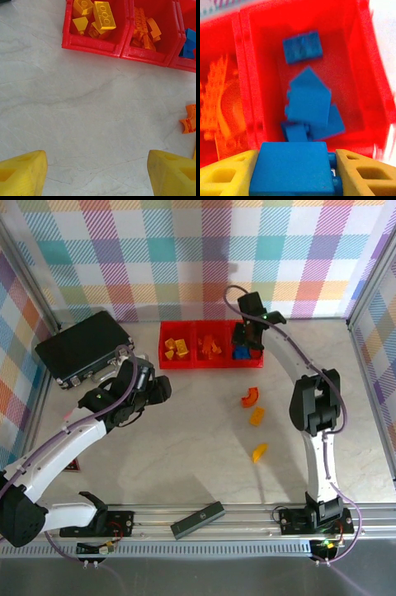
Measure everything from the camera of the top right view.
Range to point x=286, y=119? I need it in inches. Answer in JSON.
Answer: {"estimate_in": 8.2}
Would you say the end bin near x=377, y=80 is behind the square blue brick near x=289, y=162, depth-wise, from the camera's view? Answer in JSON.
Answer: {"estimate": true}
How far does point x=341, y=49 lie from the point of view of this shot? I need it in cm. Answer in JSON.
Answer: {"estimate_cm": 21.7}
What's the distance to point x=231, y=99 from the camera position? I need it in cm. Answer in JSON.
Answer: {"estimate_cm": 19.6}
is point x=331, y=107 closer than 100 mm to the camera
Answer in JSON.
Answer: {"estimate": false}
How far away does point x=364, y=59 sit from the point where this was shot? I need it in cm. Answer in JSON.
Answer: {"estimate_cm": 15.5}
